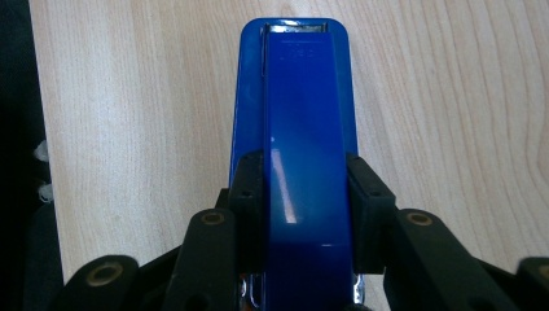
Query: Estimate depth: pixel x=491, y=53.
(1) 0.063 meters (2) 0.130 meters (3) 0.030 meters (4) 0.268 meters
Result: 2
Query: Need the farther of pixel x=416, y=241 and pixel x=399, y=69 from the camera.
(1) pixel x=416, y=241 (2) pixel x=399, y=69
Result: 2
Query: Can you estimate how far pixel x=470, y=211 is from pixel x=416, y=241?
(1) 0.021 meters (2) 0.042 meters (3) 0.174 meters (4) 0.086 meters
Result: 4
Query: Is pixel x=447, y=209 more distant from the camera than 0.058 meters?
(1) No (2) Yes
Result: 2
